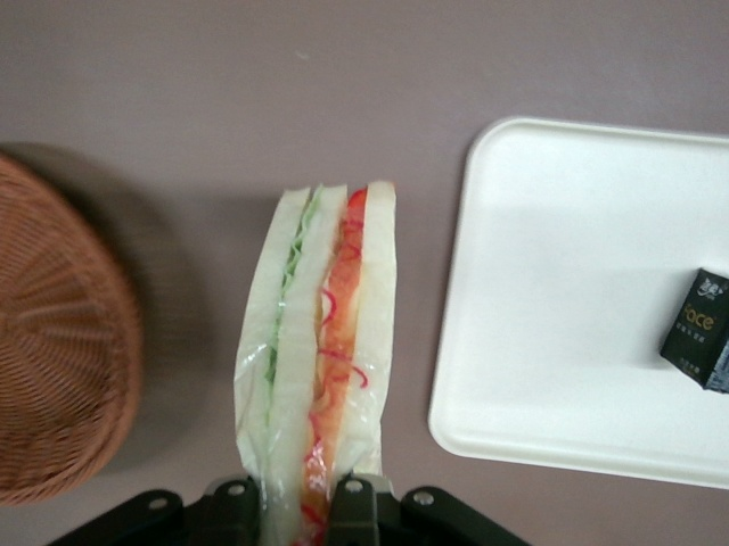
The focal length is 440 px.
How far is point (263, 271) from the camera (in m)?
0.16
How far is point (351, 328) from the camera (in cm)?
14.2
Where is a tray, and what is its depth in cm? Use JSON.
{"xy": [590, 224], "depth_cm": 31.8}
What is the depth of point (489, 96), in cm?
30.4
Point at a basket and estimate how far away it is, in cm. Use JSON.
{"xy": [70, 309], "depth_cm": 35.2}
